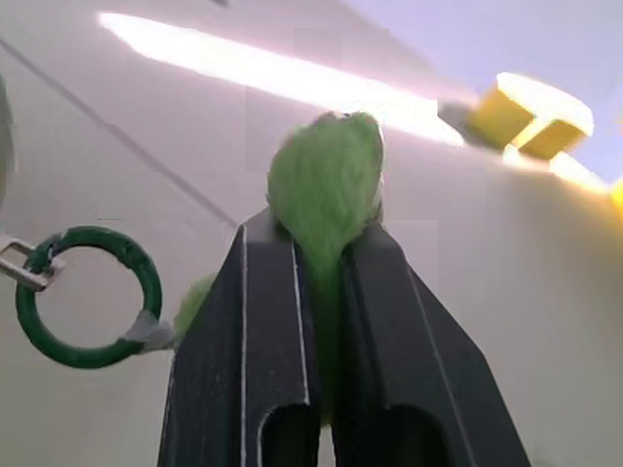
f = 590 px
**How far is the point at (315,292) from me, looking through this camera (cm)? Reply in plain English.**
It's 7.5cm away.

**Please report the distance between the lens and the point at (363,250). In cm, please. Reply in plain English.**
It's 7.7cm away.

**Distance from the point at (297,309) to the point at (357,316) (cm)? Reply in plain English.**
0.7cm

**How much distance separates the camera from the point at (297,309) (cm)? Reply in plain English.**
Around 6.7cm.

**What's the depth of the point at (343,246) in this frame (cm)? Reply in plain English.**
It's roughly 7.8cm from the lens.

